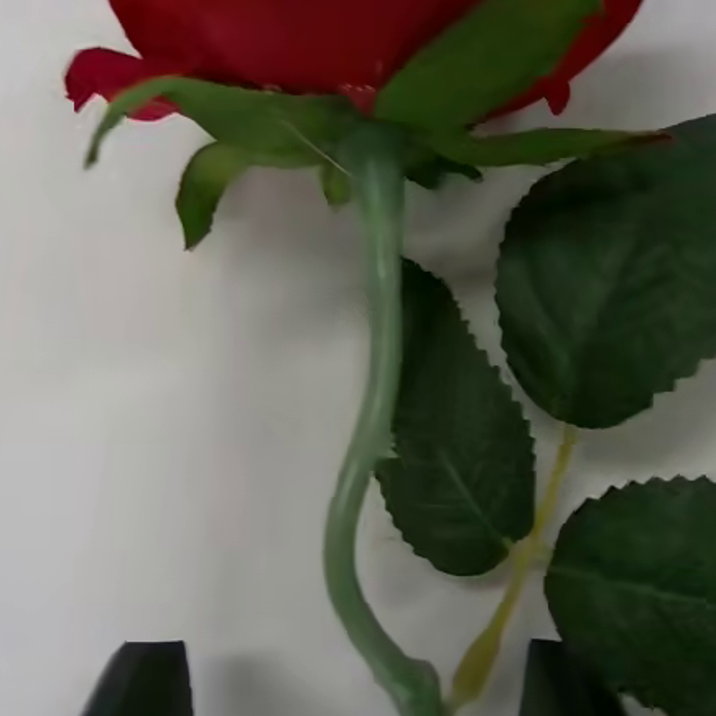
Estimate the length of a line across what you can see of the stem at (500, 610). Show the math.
Physical size ≈ 5.2 cm
Edge pixels: (457, 710), (575, 437)
Size in pixels = sqrt((575 - 457)^2 + (710 - 437)^2) = 297 px
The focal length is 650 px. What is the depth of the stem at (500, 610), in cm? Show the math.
Depth = focal length * physical size / size in pixels = 650 * 5.2 / 297 = 11.4 cm
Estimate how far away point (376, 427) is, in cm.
10.9
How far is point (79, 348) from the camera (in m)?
0.130
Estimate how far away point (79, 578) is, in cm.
12.3
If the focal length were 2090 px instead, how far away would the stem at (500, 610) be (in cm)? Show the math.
Depth = focal length * physical size / size in pixels = 2090 * 5.2 / 297 = 36.6 cm
